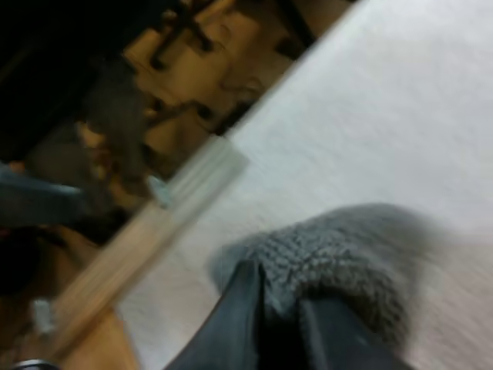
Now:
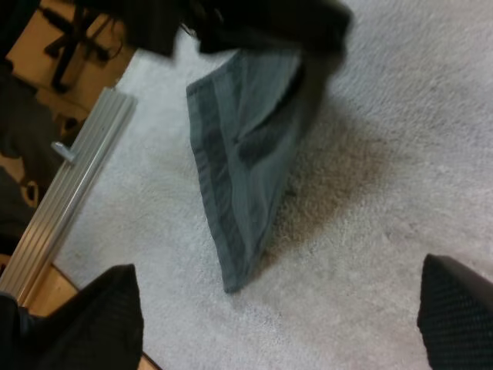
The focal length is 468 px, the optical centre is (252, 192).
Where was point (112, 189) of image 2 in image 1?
[199, 253]
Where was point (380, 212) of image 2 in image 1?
out of view
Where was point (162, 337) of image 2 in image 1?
out of view
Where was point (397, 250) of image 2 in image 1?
out of view
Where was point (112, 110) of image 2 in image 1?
[219, 163]
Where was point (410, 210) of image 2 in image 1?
out of view
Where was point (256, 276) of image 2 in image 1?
out of view
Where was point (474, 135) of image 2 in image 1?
out of view
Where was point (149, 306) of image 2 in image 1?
out of view
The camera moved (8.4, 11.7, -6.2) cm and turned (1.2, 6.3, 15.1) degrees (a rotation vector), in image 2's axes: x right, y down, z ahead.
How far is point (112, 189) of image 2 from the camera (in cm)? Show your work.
Match in image 1: (199, 253)
Lens distortion: small
With the camera's turn undone = (199, 253) rotated by (-1.2, -6.3, -15.1) degrees = (166, 283)
Parallax in y = 283 − 189 = 94 px
Pixels from centre = 283 − 192 = 91 px
Depth = (focal length × move down − pixels from centre × move ahead) / parallax = (468 × 11.7 − 91 × (-6.2)) / 94 = (5475.6 − (-564.2)) / 94 = 6039.8 / 94 = 64.3 cm
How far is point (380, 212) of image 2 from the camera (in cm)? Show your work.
Match in image 1: out of view, so can't triangulate
Depth by eye ≈ 39.4 cm
